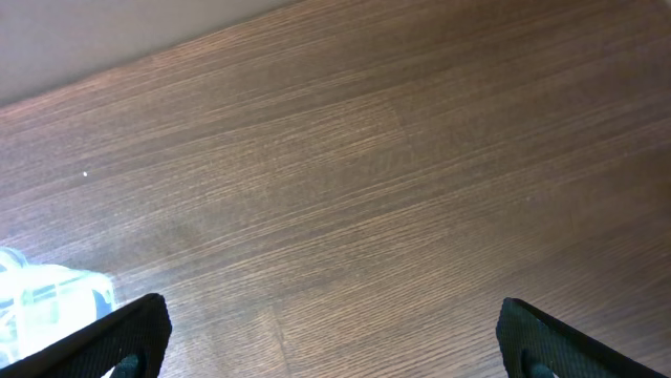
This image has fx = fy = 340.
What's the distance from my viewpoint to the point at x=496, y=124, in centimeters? 32.9 centimeters
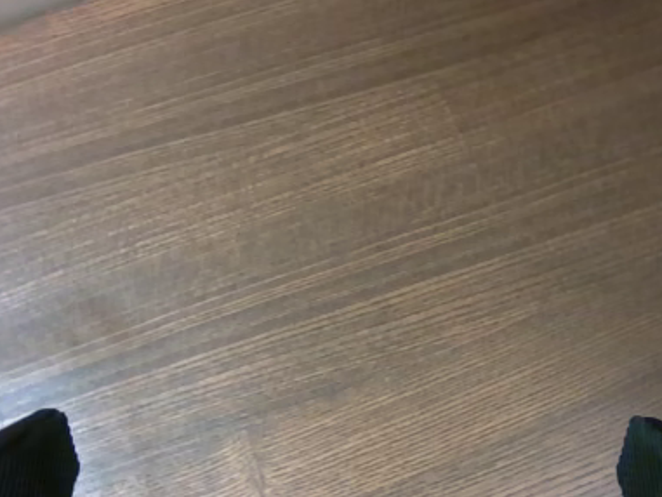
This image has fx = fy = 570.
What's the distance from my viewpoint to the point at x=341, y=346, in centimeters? 29.9 centimeters
